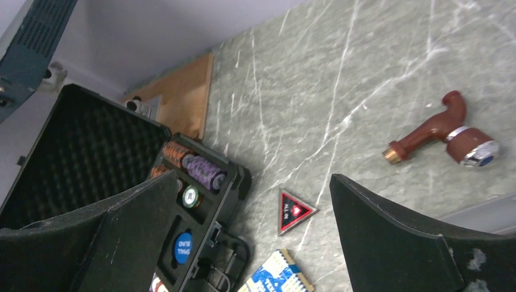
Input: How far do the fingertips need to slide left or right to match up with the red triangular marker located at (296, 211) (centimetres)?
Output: 5.3 to the right
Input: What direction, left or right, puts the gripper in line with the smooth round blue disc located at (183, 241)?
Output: left
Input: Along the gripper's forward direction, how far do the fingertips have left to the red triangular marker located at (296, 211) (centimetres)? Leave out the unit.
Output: 8.7
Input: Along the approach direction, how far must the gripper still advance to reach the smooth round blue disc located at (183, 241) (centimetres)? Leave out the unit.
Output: 7.9
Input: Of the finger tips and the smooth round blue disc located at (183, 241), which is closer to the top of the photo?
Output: the finger tips
